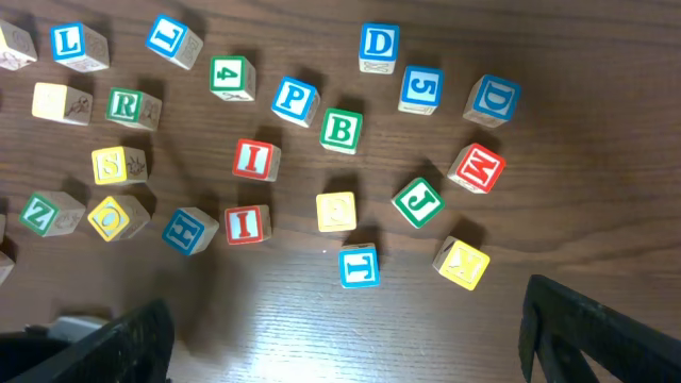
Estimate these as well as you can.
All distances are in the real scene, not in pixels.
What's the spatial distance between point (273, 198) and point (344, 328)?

approx. 13.2 cm

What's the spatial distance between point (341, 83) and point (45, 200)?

approx. 28.1 cm

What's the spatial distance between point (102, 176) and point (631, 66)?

approx. 46.1 cm

